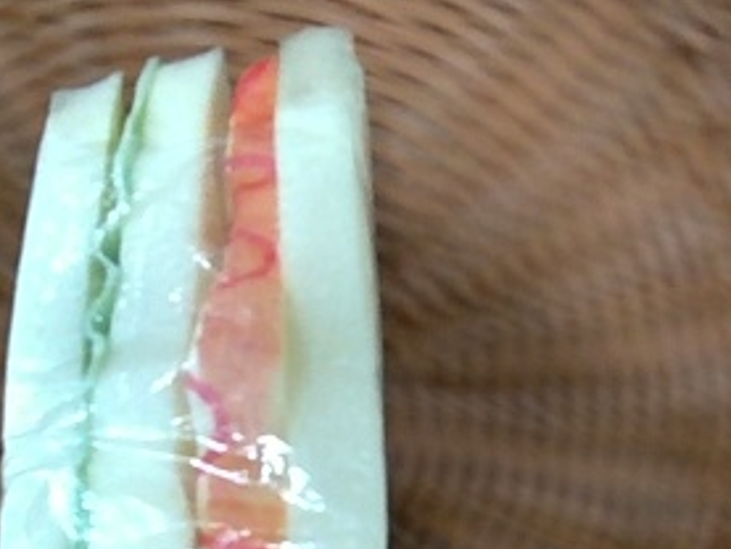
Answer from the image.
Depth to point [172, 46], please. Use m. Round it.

0.21 m

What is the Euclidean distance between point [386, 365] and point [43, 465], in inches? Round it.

4 in

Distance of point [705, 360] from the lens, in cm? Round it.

21 cm

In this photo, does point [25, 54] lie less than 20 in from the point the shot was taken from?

Yep

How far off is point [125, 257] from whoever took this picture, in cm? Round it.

13 cm

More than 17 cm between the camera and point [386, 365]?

Yep

